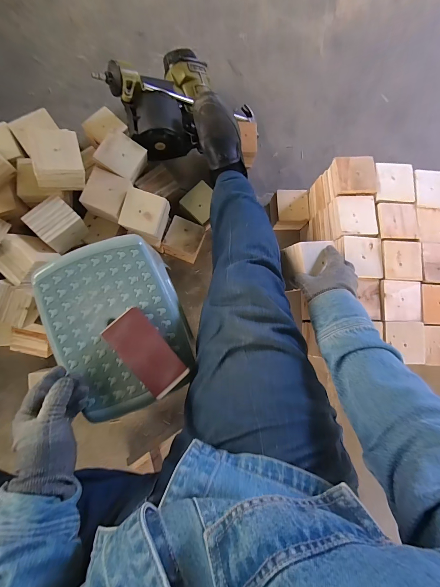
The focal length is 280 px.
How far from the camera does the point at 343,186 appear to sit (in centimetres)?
64.3

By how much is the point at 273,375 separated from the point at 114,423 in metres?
0.55

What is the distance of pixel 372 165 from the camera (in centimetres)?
64.8

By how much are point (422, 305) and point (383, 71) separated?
34.87 inches

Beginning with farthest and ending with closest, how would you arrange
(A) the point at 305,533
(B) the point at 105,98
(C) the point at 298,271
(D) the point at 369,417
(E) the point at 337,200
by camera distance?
(B) the point at 105,98
(E) the point at 337,200
(C) the point at 298,271
(D) the point at 369,417
(A) the point at 305,533

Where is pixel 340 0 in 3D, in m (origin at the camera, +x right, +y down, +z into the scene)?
(0.431, -1.052, 1.001)

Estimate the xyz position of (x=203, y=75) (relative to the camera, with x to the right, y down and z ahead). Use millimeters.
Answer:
(-46, -626, 801)

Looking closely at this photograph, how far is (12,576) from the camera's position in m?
0.28

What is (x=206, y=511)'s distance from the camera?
0.814ft

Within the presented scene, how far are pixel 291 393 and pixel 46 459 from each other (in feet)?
1.11

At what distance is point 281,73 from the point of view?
0.94 metres

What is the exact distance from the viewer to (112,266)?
0.51 metres

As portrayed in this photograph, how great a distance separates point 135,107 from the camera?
69.1 cm

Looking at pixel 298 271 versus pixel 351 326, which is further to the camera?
pixel 298 271

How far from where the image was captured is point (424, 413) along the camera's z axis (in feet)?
1.08

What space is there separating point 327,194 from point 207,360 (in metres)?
0.52

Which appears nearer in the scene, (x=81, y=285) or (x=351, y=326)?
(x=351, y=326)

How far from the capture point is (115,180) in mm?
685

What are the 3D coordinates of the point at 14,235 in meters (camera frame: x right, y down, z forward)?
(-0.469, -0.132, 0.637)

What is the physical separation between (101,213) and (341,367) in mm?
626

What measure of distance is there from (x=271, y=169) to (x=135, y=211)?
19.04 inches

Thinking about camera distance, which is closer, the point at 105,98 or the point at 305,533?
the point at 305,533

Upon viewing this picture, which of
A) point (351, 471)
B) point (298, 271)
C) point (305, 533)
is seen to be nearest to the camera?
point (305, 533)
